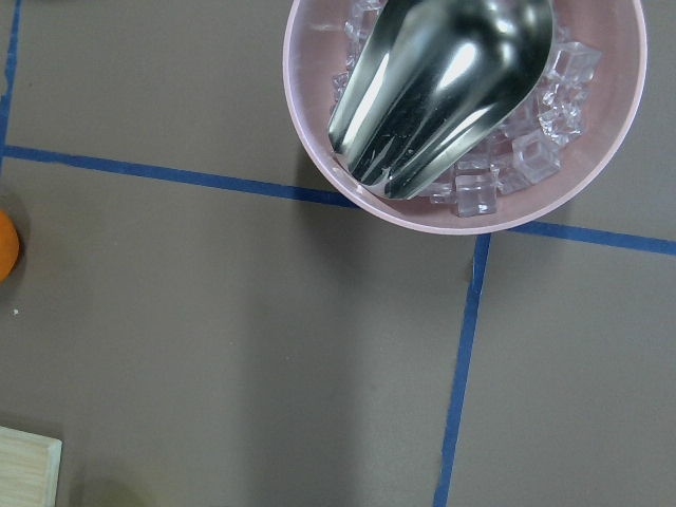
Operator: the spot at pixel (450, 250) further than 10 in from cam
Robot: Yes
Operator: By how much does the camera's distance to the spot at pixel (115, 222) exceed its distance to the spot at pixel (484, 96)? Answer in a sentence.
Robot: The distance from the camera to the spot at pixel (115, 222) exceeds that to the spot at pixel (484, 96) by 4.4 in.
Operator: Checking: how far is the spot at pixel (187, 470) from my camera right now? Answer in a sentence.
Robot: From where the picture was taken, the spot at pixel (187, 470) is about 15.5 in away.
Operator: Checking: how far is the spot at pixel (187, 470) from the spot at pixel (142, 161)? Answer in a sentence.
Robot: The direct distance between the spot at pixel (187, 470) and the spot at pixel (142, 161) works out to 10.0 in.
Operator: So is the spot at pixel (343, 372) further from the camera than 8 in, would you say?
Robot: Yes
Operator: Could you check if the spot at pixel (142, 161) is closer to the camera than 9 in?
Robot: No
